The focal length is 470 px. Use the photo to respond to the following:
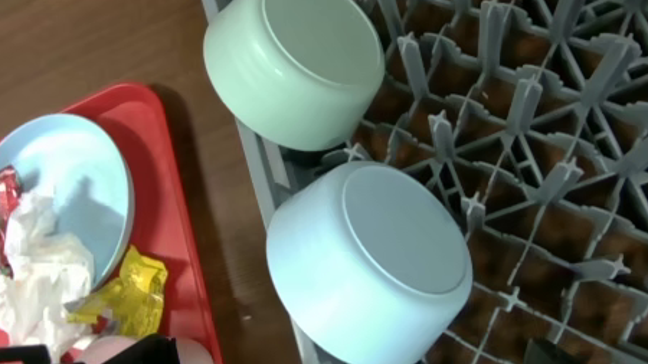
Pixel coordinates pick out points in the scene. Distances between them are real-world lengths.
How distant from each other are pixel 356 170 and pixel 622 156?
0.17 m

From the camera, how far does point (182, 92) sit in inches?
17.08

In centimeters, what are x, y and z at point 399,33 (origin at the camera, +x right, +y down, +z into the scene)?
(5.8, -11.3, 35.4)

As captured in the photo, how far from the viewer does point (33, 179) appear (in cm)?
45.4

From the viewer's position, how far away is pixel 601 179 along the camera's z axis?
0.30 meters

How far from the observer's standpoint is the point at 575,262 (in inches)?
11.55

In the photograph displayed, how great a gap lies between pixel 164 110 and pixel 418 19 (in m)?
0.23

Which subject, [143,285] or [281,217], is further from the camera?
[143,285]

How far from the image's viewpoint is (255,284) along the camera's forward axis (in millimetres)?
373

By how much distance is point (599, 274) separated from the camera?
0.799 ft

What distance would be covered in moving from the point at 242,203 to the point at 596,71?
0.28 meters

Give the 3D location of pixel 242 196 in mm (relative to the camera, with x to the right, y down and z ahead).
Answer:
(-67, 12, 393)

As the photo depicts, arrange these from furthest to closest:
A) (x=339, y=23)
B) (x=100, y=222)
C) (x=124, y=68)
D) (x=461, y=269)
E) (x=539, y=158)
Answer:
(x=124, y=68), (x=100, y=222), (x=539, y=158), (x=339, y=23), (x=461, y=269)

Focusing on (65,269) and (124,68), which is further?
(124,68)

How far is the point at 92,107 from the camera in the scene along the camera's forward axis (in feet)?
1.47

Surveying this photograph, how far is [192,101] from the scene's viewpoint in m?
0.43

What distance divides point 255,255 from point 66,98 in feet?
0.87

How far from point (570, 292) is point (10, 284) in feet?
1.35

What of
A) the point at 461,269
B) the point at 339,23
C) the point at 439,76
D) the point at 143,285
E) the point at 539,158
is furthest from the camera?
the point at 143,285

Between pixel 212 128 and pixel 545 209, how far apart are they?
0.28m

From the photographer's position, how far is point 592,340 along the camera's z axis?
283mm

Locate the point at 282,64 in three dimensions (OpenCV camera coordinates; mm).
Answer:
(-22, -65, 258)

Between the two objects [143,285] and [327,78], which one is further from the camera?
[143,285]
